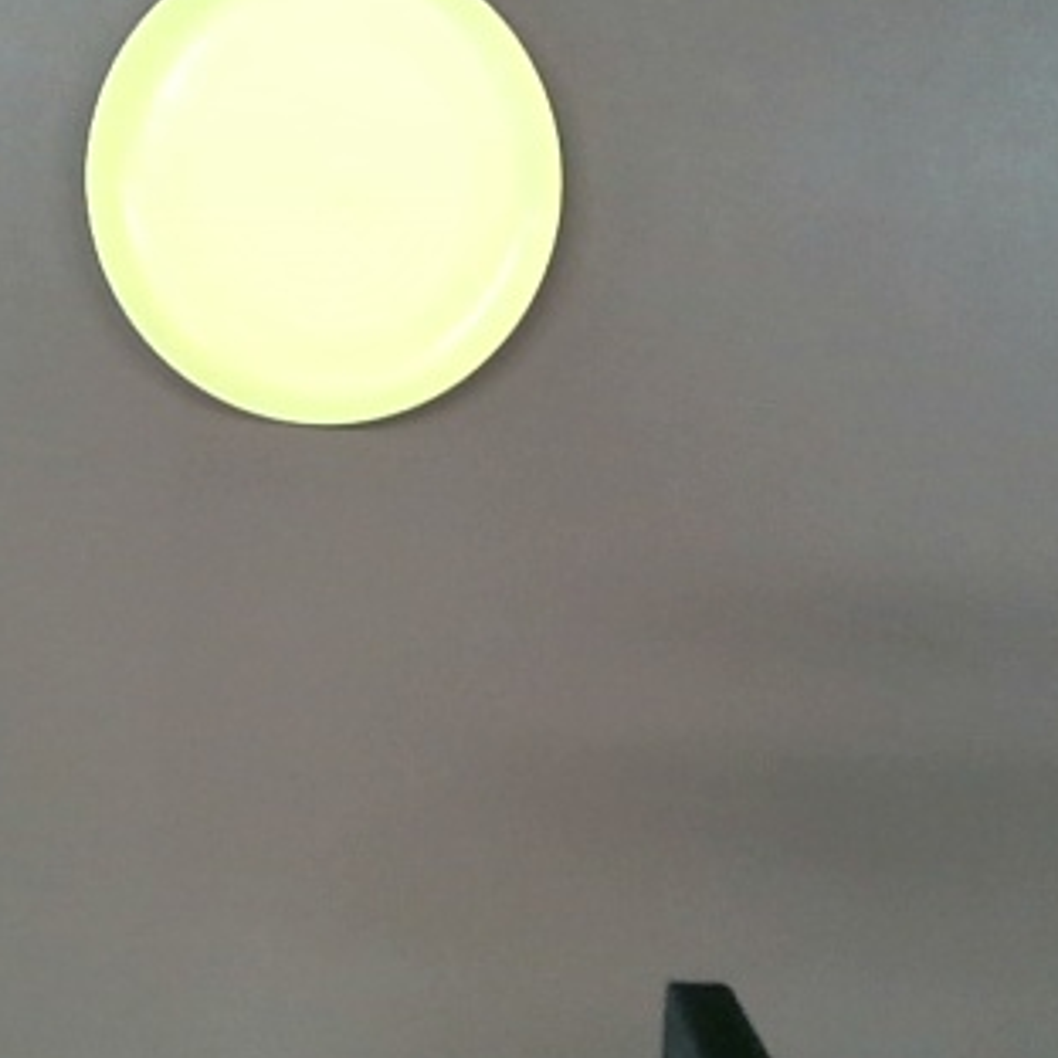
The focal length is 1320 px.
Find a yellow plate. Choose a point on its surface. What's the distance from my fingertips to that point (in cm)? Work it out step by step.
Where the fingertips would meet: at (291, 1015), depth ≈ 16.4 cm
Yellow plate: at (320, 167), depth ≈ 52.2 cm
Ahead = object depth - fingertip depth = 52.2 - 16.4 = 35.8 cm
Right of the fingertips ≈ -1.2 cm
Down from the fingertips ≈ -20.7 cm
Straight-line distance = sqrt(ahead^2 + right^2 + down^2) = sqrt(35.8^2 + (-1.2)^2 + (-20.7)^2) = 41.4 cm
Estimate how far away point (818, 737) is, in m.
0.574
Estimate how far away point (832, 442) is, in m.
0.547
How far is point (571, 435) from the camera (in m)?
0.549
